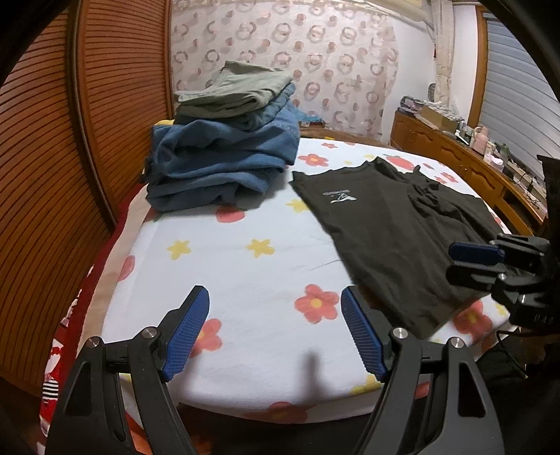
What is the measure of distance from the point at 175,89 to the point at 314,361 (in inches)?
89.90

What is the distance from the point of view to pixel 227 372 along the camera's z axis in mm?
118

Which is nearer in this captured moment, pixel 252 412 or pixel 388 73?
pixel 252 412

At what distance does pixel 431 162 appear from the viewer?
0.450m

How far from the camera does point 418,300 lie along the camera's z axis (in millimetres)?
152

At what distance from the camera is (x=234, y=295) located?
16.2cm

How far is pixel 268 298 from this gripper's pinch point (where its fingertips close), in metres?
0.035

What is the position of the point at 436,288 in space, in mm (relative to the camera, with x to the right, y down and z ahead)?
(153, 50, 160)

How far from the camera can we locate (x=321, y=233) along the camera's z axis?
0.216m

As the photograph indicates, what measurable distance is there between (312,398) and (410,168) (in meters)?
0.451

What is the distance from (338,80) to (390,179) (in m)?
1.897

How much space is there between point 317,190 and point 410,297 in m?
0.171

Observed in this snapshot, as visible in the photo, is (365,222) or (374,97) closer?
(365,222)

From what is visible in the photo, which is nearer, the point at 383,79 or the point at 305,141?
the point at 305,141

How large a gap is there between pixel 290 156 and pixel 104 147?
632 mm

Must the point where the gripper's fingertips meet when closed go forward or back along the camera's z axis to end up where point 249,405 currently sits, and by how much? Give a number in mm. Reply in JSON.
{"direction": "back", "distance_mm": 26}

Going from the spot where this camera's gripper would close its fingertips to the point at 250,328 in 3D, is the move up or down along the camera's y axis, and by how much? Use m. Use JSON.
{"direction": "down", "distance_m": 0.030}

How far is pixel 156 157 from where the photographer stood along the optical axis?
0.197m

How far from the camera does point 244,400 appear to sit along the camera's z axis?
106 mm

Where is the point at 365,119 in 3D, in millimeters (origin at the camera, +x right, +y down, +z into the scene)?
(884, -1147, 1785)

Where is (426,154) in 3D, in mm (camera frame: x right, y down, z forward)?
(1295, -698, 1429)

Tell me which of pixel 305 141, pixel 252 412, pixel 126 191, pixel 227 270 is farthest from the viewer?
pixel 126 191

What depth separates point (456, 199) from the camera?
267mm

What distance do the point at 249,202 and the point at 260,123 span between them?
93mm

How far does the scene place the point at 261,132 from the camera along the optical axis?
0.227 m

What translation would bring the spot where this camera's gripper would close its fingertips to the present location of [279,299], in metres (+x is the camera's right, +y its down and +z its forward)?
(0.003, 0.013, 0.031)

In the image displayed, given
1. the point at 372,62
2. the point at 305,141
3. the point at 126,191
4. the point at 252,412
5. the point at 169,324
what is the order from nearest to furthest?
the point at 169,324
the point at 252,412
the point at 305,141
the point at 126,191
the point at 372,62
